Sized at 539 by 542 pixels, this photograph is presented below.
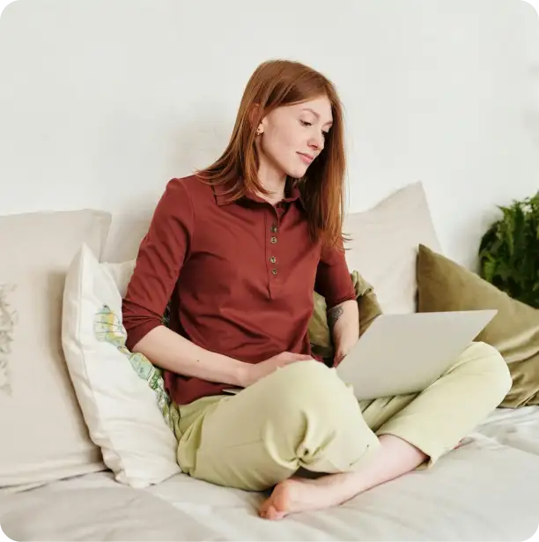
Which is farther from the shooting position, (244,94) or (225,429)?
(244,94)

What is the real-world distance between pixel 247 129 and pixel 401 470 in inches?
25.7

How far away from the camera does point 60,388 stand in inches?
42.4

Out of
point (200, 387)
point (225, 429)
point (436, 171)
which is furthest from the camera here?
point (436, 171)

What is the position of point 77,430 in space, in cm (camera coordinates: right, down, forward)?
(-29, 24, 108)

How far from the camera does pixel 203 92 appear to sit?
1.58 metres

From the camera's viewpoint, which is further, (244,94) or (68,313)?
(244,94)

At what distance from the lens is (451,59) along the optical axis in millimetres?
2070

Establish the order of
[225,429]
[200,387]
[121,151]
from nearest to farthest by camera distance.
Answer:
[225,429]
[200,387]
[121,151]

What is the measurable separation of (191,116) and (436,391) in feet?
2.59

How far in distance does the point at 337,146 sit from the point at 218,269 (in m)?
0.35

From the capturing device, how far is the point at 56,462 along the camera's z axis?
1.06 m

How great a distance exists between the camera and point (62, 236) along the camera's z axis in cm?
127

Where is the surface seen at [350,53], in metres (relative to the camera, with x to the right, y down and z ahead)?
(0.21, -0.56, 1.84)

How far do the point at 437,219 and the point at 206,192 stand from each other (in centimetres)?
99

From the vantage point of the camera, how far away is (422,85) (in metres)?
2.01

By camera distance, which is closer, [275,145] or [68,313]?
[68,313]

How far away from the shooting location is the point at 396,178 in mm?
1958

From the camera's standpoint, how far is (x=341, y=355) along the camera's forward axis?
1.38 metres

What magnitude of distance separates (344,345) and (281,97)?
1.59 ft

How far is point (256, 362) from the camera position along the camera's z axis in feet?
4.18

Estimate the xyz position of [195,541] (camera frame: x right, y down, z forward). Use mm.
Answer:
(-88, 321, 854)

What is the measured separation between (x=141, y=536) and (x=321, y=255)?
0.73 meters
